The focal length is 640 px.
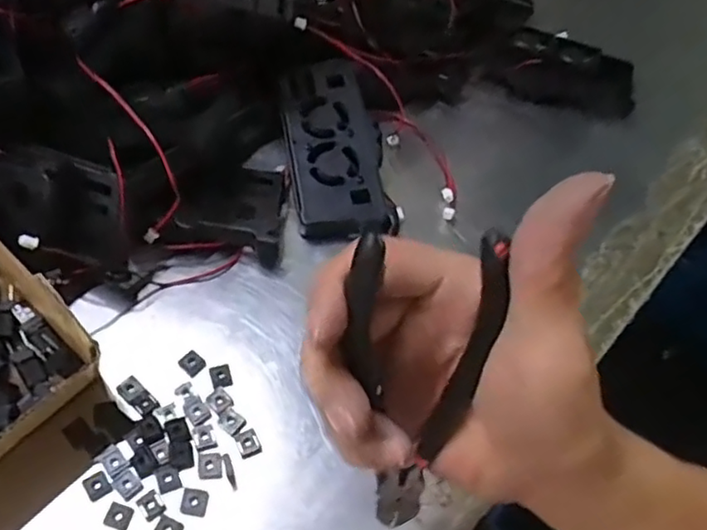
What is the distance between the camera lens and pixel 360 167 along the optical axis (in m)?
0.456

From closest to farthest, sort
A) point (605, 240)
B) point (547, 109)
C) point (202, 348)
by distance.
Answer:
point (202, 348), point (605, 240), point (547, 109)

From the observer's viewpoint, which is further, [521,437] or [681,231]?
[681,231]

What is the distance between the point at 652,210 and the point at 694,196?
3.5 centimetres

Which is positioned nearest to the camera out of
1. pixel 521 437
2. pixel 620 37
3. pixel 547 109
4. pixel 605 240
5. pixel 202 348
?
pixel 521 437

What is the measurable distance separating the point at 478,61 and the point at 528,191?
0.435 feet

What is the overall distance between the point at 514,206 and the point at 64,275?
0.329 meters

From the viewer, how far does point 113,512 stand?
0.326 m

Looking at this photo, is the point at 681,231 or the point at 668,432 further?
the point at 668,432

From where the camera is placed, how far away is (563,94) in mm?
547

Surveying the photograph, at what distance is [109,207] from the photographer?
38.2 cm

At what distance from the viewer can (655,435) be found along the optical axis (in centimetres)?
114.9

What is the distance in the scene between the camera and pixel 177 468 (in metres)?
0.343

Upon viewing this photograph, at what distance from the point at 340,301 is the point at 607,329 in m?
0.277

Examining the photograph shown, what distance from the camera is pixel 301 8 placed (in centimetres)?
48.6

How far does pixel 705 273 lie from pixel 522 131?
70.1 cm

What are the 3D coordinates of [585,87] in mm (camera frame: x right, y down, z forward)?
(185, -143, 543)

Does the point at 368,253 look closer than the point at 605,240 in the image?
Yes

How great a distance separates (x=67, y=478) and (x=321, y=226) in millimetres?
224

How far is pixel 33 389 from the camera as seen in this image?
0.340 m

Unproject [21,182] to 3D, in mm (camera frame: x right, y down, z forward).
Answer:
(-198, -49, 365)

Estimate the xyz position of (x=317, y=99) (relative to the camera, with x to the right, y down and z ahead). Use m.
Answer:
(-0.029, -0.124, 0.484)

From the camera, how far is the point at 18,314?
1.163 ft
